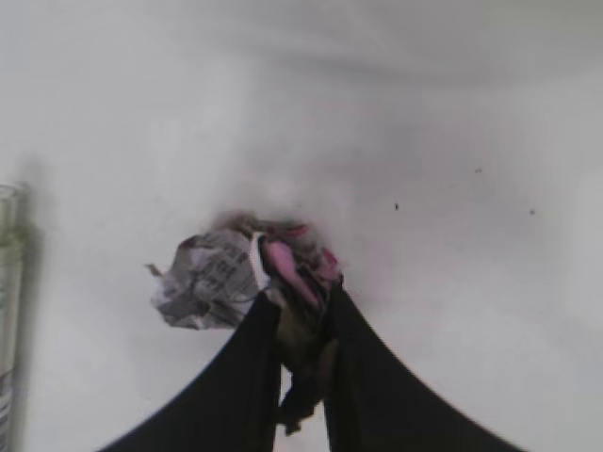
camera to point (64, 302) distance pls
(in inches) Looks like 4.9 inches.
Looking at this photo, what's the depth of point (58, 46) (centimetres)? Roughly 10.1 centimetres.
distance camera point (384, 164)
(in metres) It's 0.112 metres away.
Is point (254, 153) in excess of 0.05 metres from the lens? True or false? true
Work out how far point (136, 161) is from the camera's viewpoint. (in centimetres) Close to 11.1 centimetres.
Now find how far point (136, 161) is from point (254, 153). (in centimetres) Roughly 2.8 centimetres in a straight line.
